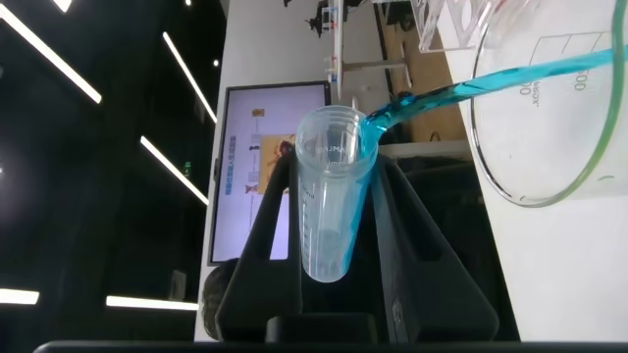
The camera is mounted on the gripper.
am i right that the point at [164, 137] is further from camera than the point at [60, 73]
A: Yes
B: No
A
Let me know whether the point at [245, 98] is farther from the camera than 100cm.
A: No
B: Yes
B
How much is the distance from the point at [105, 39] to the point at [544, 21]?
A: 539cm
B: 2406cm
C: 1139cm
A
